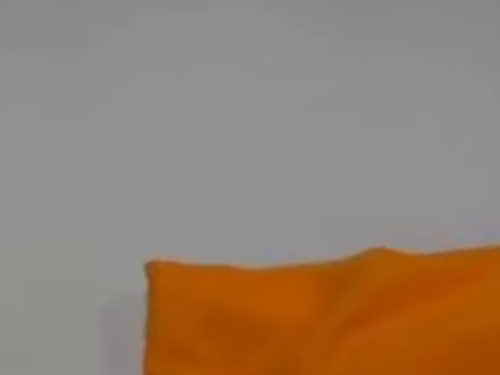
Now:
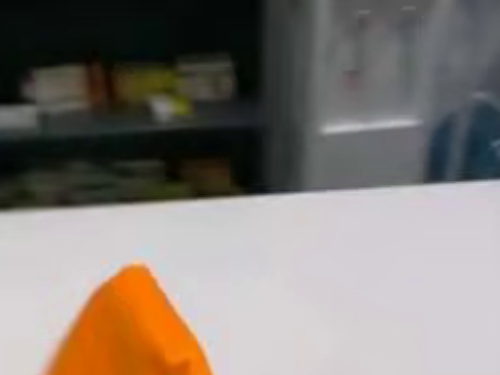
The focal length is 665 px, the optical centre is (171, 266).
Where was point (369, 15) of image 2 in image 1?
out of view
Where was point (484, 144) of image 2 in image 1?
hidden
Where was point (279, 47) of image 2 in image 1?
out of view
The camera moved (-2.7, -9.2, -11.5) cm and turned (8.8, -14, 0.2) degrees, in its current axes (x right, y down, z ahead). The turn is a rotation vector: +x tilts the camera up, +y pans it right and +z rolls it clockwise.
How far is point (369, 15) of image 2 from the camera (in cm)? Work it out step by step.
Match in image 1: out of view, so can't triangulate
Depth by eye ≈ 140.2 cm
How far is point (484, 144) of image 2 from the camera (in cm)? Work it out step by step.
Match in image 1: hidden, so can't triangulate
Depth by eye ≈ 172.9 cm
